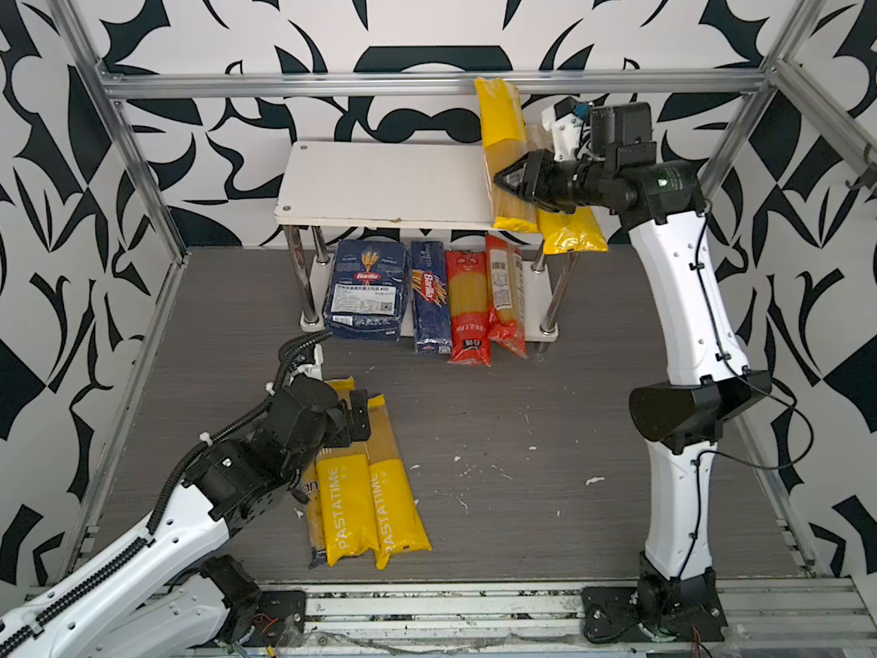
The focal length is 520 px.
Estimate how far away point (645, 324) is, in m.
1.109
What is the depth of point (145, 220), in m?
1.151
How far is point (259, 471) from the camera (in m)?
0.534
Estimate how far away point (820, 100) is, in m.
0.826
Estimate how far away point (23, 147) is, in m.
0.778
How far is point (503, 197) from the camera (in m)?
0.757
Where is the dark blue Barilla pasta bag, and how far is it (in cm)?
(365, 278), 99.7 cm
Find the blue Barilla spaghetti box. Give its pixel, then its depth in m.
(428, 264), 1.066 m
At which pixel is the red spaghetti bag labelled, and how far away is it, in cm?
(504, 268), 105.2 cm
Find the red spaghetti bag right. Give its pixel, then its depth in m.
(468, 304), 1.016 m
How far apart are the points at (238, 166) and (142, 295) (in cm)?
35.5
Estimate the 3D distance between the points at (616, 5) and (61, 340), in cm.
107.4
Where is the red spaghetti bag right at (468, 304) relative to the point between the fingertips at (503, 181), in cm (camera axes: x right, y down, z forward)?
-2.4, 18.6, 23.0
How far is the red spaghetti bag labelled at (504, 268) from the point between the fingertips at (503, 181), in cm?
29.4
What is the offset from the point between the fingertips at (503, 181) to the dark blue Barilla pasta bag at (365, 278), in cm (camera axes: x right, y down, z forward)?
-22.4, 13.7, 21.0
